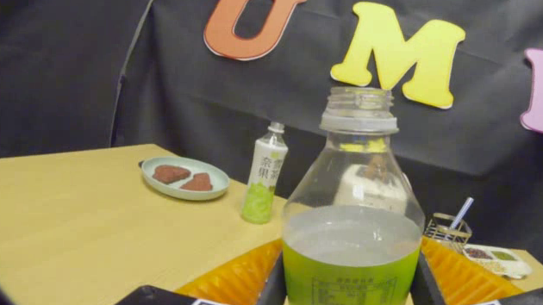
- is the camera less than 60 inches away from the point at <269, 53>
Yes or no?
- yes
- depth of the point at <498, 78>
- 21.9 inches
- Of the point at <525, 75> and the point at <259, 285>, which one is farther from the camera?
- the point at <525, 75>
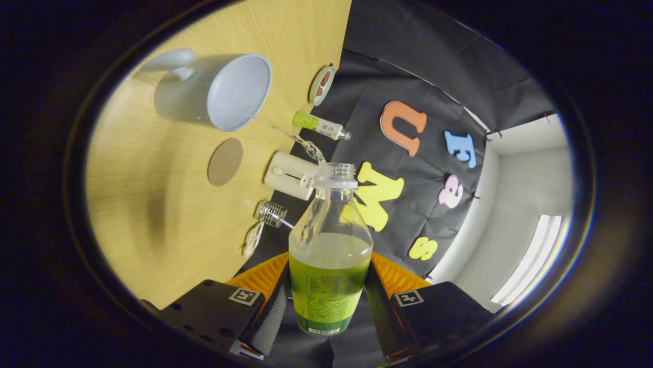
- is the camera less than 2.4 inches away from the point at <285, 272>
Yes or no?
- no
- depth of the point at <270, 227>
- 33.1 inches
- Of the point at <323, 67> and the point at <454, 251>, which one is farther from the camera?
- the point at <454, 251>
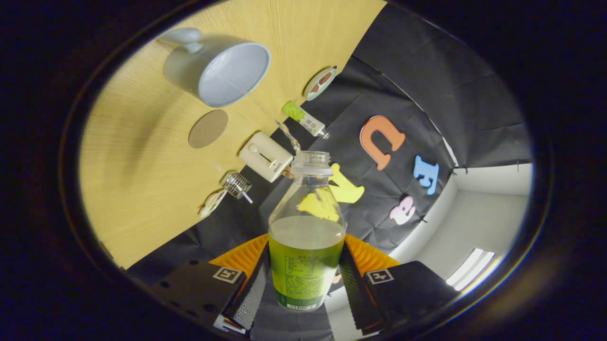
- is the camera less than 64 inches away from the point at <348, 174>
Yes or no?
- yes
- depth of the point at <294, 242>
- 3.7 inches
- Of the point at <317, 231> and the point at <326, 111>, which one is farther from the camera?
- the point at <326, 111>
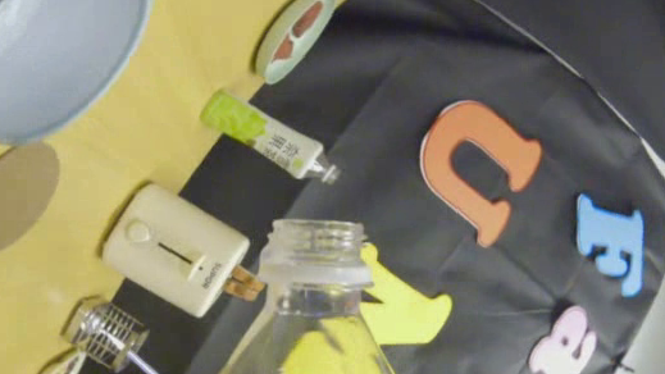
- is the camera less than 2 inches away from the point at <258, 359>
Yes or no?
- no
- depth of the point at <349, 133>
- 34.1 inches
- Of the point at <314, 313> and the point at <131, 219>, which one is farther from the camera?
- the point at <131, 219>
